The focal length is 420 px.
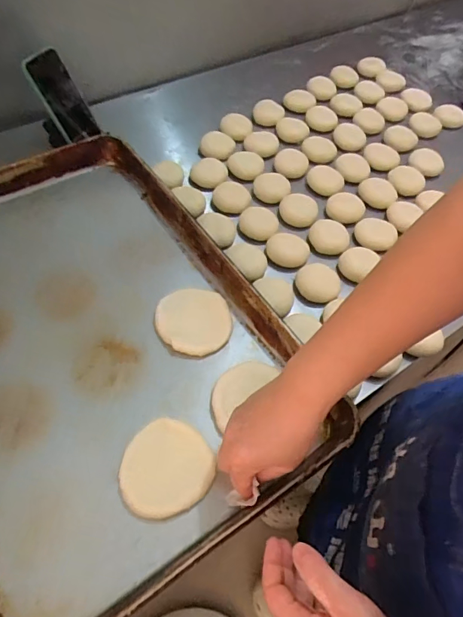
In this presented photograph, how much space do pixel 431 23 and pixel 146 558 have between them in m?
1.444

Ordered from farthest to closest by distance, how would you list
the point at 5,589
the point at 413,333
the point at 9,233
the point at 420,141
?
1. the point at 420,141
2. the point at 9,233
3. the point at 5,589
4. the point at 413,333

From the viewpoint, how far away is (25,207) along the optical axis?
25.94 inches

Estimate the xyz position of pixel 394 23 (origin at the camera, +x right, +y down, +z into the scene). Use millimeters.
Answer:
(450, -787, 1169)

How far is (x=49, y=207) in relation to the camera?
2.172 ft

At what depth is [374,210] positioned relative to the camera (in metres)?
0.751

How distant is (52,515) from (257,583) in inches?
33.56

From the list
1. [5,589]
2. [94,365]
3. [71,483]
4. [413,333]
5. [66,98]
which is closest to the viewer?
[413,333]

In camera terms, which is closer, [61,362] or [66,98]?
[61,362]

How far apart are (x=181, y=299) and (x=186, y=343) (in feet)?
0.202

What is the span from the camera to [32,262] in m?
0.621

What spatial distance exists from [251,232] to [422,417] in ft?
1.281

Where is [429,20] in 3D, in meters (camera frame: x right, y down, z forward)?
(0.556, -0.807, 1.187)

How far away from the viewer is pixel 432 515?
327 millimetres

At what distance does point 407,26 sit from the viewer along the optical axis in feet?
3.824

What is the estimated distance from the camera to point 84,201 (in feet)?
2.239

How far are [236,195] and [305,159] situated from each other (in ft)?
0.531

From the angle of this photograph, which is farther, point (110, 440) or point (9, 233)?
point (9, 233)

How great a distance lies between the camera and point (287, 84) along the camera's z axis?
1083mm

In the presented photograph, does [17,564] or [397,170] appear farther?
[397,170]

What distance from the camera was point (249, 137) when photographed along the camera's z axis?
820mm

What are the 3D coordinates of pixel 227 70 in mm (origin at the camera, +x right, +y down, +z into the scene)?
(-11, -565, 1007)

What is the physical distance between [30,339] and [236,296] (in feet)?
0.890
